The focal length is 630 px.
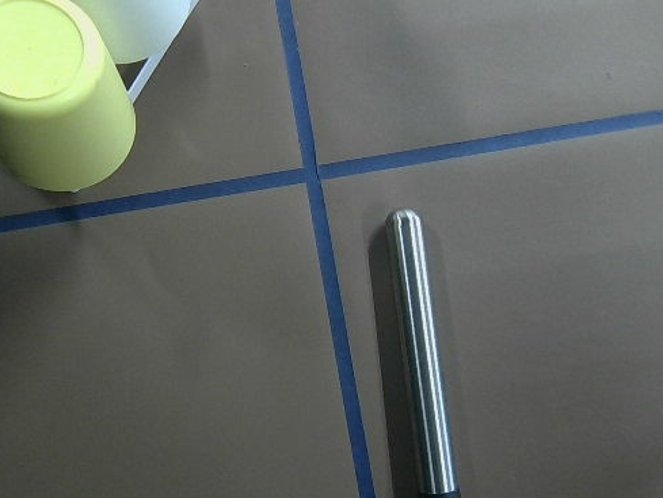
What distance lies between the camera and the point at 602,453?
15.87 inches

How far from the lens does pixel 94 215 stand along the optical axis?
0.400m

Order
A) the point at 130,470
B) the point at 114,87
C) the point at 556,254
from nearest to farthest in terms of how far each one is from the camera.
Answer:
the point at 114,87
the point at 130,470
the point at 556,254

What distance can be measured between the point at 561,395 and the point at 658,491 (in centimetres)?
8.5

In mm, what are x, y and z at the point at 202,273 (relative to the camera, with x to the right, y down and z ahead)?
(-82, 16, 400)

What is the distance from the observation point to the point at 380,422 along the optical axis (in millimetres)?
398

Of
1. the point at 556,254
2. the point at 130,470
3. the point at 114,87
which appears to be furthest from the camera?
the point at 556,254

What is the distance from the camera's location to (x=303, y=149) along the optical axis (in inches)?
16.14

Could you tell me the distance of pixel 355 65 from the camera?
416mm

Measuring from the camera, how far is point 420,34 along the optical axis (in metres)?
0.420

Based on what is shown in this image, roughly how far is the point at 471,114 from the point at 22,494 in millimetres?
372

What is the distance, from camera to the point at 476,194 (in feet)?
1.355

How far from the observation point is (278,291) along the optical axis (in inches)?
15.80

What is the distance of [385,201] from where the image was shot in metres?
0.410

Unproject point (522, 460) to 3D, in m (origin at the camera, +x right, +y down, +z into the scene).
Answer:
(0.120, 0.133, 0.400)

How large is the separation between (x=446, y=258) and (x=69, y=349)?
0.807 ft

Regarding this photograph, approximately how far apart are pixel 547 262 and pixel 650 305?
72mm

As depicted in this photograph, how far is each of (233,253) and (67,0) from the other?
7.31 inches

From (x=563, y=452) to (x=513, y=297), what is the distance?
0.334ft

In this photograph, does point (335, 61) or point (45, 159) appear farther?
point (335, 61)

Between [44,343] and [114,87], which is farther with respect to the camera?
[44,343]

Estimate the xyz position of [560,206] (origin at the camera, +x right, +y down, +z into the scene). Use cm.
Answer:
(14.8, -2.7, 41.5)

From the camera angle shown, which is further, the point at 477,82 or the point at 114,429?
the point at 477,82
